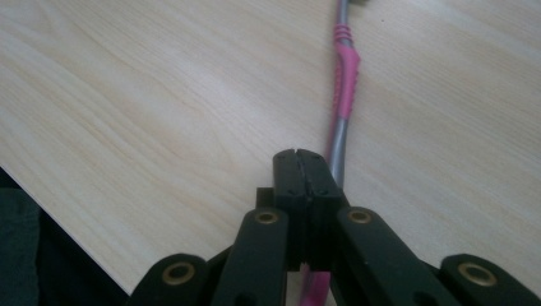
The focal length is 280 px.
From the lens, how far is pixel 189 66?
0.138 metres

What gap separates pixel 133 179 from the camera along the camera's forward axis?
122 millimetres

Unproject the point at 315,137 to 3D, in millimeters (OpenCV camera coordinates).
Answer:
(20, -7, 123)

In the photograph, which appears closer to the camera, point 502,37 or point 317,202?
point 317,202

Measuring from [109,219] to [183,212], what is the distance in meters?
0.032

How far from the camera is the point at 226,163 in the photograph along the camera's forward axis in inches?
4.77

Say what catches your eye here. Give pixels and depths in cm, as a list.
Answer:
- toothbrush (341, 96): 12.5 cm

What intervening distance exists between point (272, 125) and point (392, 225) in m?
0.064

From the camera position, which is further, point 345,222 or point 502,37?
point 502,37

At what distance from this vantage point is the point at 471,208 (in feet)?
0.358

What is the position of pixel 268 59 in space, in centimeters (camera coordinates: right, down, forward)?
(-0.1, -4.6, 13.6)

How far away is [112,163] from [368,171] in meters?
0.112

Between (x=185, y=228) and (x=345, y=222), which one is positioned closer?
(x=345, y=222)

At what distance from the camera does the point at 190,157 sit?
123mm

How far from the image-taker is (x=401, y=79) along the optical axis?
0.129m

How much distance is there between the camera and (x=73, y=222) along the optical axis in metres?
0.118

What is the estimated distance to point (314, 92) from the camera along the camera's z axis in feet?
0.424

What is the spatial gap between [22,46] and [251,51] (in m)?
0.125
